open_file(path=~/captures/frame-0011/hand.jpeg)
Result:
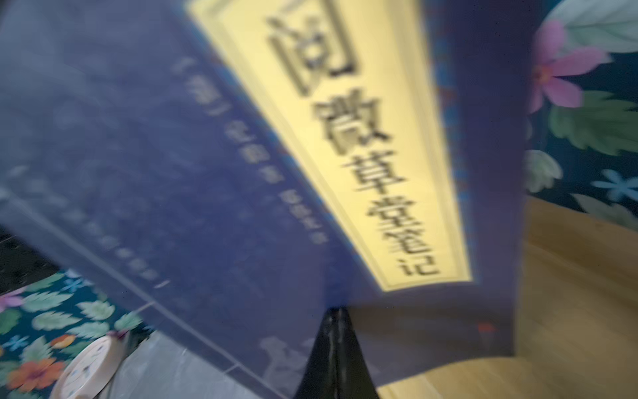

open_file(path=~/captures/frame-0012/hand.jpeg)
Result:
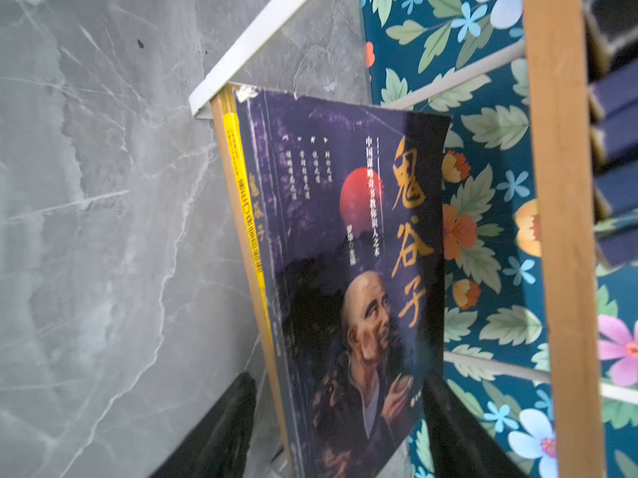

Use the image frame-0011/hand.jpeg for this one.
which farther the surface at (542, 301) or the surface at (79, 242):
The surface at (542, 301)
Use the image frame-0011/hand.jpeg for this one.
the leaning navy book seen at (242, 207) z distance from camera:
0.06 m
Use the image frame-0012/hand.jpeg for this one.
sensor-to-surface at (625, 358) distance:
0.26 m
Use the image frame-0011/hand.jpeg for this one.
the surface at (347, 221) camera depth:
0.07 m
